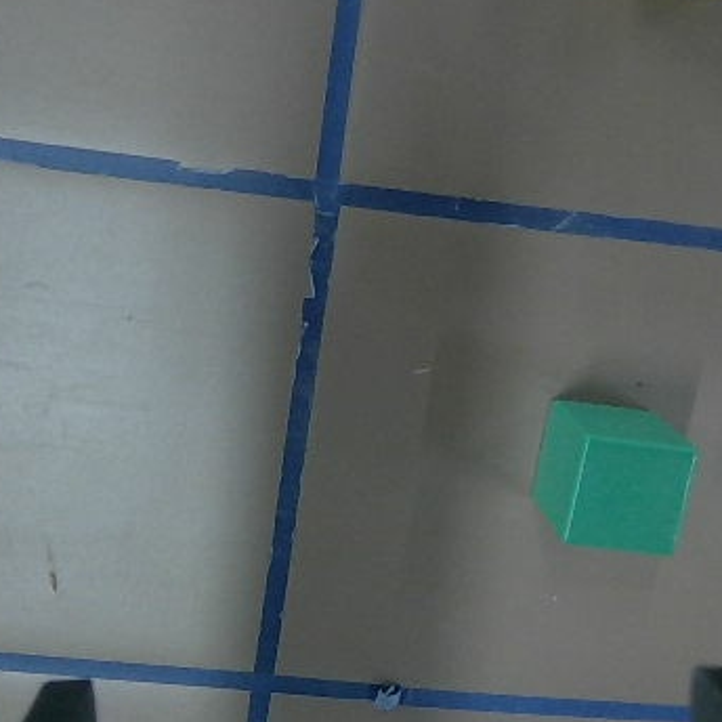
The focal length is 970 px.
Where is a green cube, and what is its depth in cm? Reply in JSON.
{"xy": [613, 466], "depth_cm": 39.8}
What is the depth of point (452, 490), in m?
0.452
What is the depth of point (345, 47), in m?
0.398
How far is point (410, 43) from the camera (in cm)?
39.8
